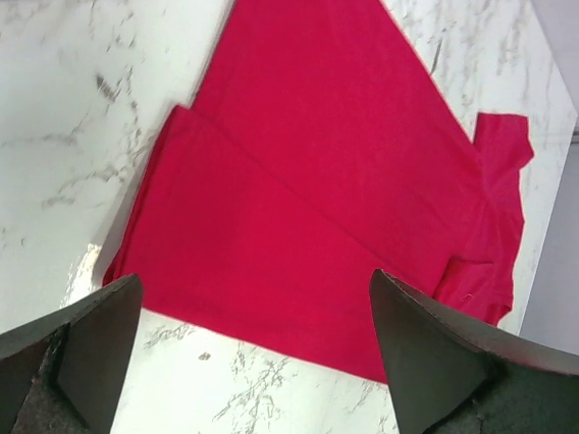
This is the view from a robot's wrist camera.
> In this wrist-cam shot, is the red cloth at 319,165 right of the fingers?
Yes
> 240 mm forward along the gripper axis — would that still leave it short of the red cloth at 319,165?
No
